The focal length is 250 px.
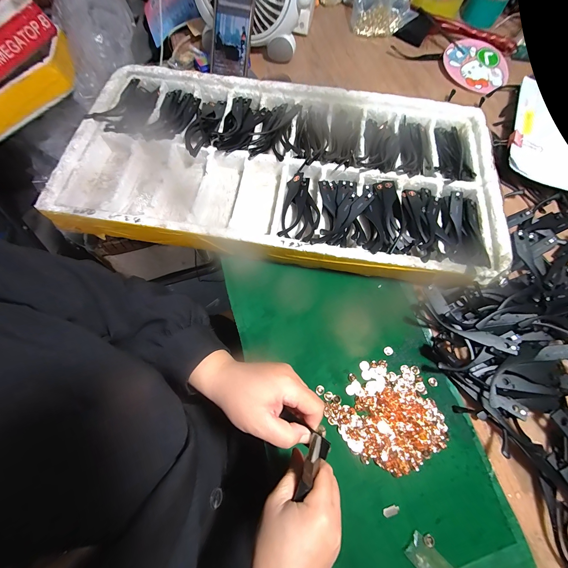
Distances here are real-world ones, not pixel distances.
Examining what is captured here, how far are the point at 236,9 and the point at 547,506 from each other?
0.958 meters

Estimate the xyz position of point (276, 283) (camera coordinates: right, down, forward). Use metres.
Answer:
(-0.013, -0.001, 0.397)

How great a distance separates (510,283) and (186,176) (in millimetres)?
589

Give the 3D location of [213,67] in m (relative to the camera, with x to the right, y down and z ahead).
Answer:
(-0.154, -0.469, 0.533)

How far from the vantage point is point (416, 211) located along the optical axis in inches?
16.42

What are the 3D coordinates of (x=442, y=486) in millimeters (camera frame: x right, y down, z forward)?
(207, 263, 319)

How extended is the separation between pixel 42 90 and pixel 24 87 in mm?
34

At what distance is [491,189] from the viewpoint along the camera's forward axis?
0.408m

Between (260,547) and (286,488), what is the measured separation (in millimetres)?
47

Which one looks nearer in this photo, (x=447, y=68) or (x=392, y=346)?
(x=392, y=346)

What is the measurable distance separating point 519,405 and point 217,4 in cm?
87.4

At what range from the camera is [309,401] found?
0.235 m

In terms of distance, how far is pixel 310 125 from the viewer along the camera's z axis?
1.593 ft

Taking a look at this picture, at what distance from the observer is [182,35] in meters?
0.617

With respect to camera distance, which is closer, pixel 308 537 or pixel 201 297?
pixel 308 537

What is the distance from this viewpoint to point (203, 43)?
23.53 inches

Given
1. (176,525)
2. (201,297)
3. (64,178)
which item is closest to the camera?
(176,525)

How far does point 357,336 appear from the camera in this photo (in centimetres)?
38.4

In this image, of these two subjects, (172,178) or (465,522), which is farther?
(172,178)

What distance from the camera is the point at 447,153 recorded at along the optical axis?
47.0 cm

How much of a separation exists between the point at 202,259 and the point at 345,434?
958 mm

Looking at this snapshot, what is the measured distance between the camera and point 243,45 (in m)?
0.509

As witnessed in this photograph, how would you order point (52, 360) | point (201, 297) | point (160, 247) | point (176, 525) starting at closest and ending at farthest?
point (52, 360)
point (176, 525)
point (160, 247)
point (201, 297)
